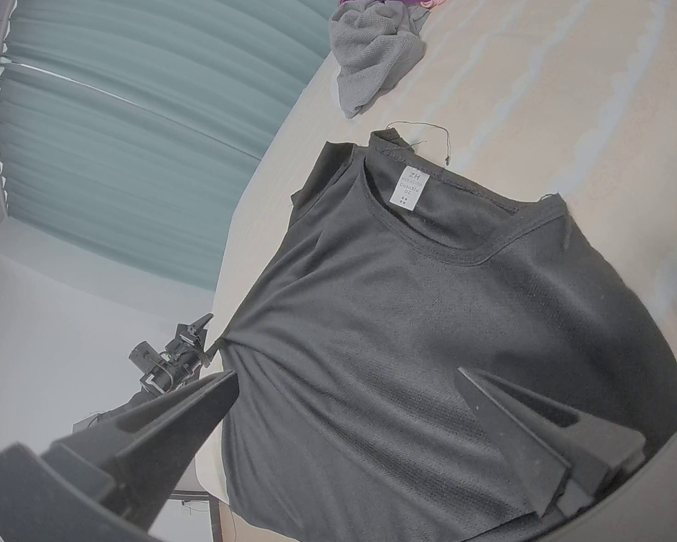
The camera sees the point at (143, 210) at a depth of 163 centimetres.
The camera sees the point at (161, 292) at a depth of 215 centimetres.
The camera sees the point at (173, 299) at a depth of 221 centimetres.
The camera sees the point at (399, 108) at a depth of 25 centimetres.
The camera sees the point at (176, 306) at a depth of 219 centimetres.
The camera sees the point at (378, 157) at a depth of 20 centimetres.
